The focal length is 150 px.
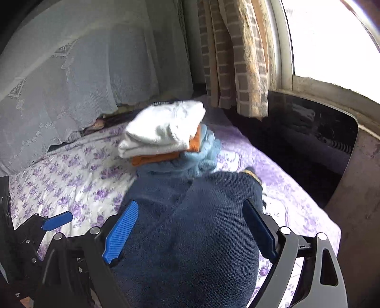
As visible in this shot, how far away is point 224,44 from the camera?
0.368 metres

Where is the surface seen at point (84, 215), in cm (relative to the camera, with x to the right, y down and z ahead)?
(-24.8, 12.5, 25.9)

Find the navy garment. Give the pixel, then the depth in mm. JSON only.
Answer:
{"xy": [190, 236], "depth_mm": 125}

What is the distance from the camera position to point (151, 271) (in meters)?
0.098

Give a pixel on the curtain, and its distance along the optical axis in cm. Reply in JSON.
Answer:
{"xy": [237, 58], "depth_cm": 33.3}

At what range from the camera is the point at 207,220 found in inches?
5.46

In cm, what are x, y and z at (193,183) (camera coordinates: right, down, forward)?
(0.3, 2.9, 20.0)

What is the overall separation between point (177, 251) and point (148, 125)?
27.2cm

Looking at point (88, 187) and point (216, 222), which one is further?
point (88, 187)

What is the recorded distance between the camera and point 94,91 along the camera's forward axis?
57.2 centimetres

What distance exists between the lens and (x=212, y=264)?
3.72 inches

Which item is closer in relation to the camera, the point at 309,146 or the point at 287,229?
the point at 287,229

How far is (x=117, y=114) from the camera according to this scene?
2.298 ft

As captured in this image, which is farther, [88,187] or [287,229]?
[88,187]

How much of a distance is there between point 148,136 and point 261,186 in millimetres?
227

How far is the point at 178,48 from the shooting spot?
0.651 metres

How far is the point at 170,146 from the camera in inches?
11.30

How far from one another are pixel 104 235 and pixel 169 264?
0.216 ft

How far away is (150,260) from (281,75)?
710 mm
